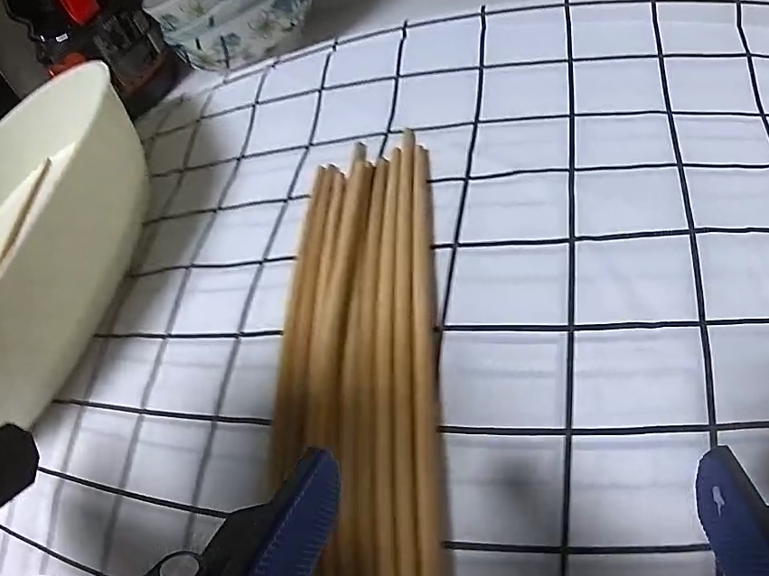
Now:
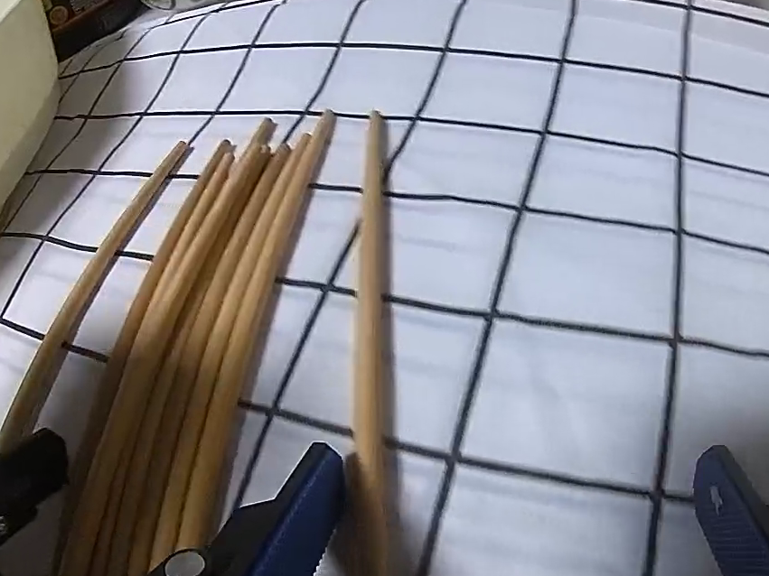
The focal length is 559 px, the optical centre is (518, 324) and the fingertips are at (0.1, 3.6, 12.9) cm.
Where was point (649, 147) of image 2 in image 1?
[645, 112]
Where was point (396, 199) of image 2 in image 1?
[481, 181]
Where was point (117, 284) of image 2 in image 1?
[270, 286]
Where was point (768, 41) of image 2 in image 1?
[717, 13]
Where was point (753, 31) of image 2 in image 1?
[704, 8]
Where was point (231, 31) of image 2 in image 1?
[297, 79]
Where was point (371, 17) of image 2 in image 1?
[414, 51]
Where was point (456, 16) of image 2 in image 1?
[482, 40]
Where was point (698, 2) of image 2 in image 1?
out of view
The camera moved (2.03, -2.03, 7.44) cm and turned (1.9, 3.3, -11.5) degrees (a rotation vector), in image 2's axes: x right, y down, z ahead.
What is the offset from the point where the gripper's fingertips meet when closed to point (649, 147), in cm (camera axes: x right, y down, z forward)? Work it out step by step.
Same point in image 1: (645, 112)
Lens distortion: too large to triangulate
Depth ≈ 18.0 cm
Right of the camera ≈ 4.4 cm
Down from the camera ≈ -6.0 cm
Offset = (right, down, depth) − fingertips = (4.4, -6.0, 18.0) − (0.1, 3.6, 12.9) = (4.3, -9.6, 5.1) cm
Between the fingers? no
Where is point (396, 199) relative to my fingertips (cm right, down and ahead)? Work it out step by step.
Same point in image 1: (481, 181)
Lens distortion: small
Corrected for the turn = (481, 181) rotated by (-1.9, -3.3, 11.5) degrees = (477, 192)
Disparity in x = 477 − 396 = 81 px
Pixels from centre = 477 − 518 = -41 px
Depth = (focal length × move right − pixels from centre × move ahead) / disparity = (559 × 2.03 − (-41) × 7.44) / 81 = (1134.77 − (-305.04)) / 81 = 1439.81 / 81 = 17.8 cm
Right of the camera ≈ -4.0 cm
Down from the camera ≈ -4.1 cm
Offset = (right, down, depth) − fingertips = (-4.0, -4.1, 17.8) − (0.1, 3.6, 12.9) = (-4.1, -7.7, 4.9) cm
Between the fingers? no
